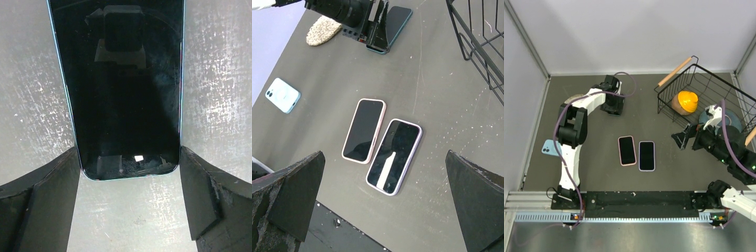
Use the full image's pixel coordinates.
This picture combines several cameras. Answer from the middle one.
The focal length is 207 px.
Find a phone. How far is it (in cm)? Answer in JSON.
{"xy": [283, 95], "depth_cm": 63.9}
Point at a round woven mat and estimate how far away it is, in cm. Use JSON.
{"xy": [323, 31], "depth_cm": 67.1}
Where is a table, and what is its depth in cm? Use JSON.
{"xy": [384, 210], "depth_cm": 40.7}
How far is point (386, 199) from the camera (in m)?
0.412
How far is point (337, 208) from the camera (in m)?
0.451
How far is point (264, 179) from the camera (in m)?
0.093
